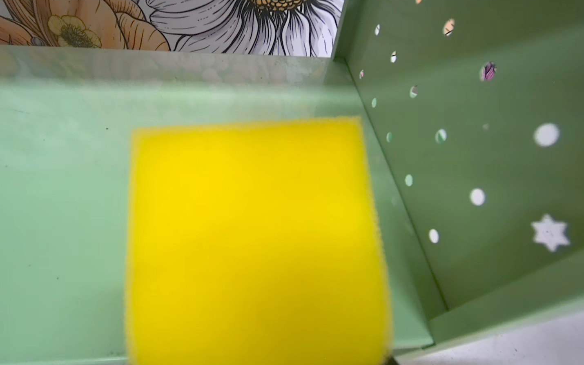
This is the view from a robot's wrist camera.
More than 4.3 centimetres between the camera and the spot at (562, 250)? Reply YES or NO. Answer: YES
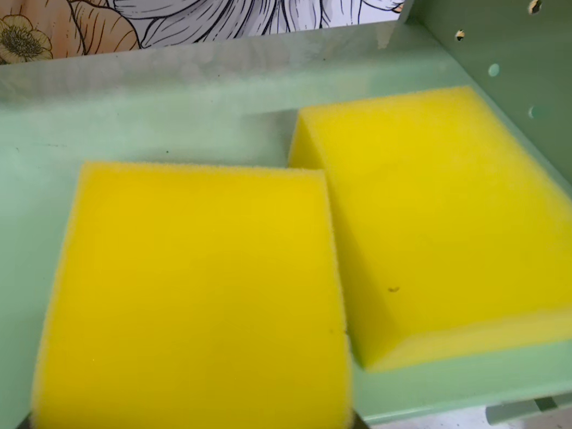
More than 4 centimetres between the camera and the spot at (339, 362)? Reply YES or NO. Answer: YES
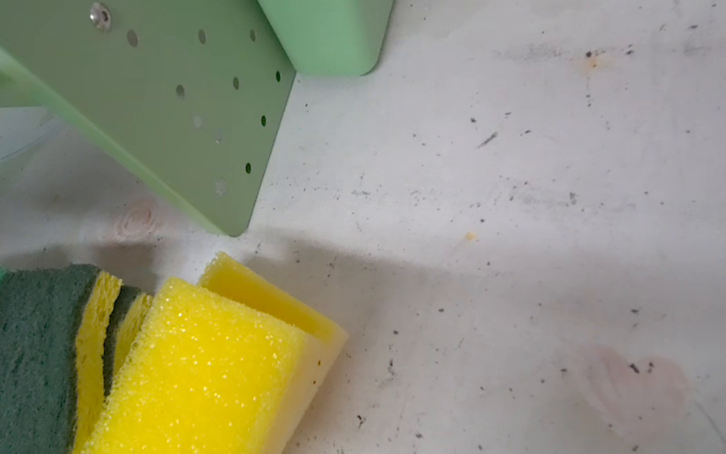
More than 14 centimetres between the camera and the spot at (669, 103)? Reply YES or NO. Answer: YES
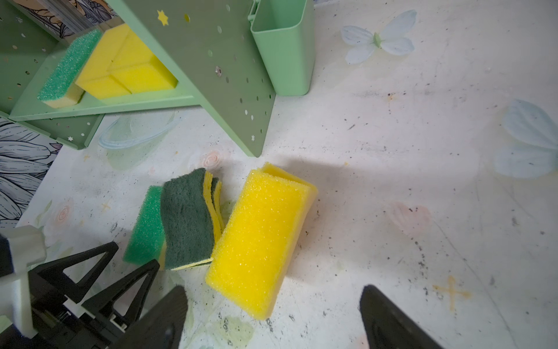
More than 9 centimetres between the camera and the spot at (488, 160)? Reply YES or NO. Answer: YES
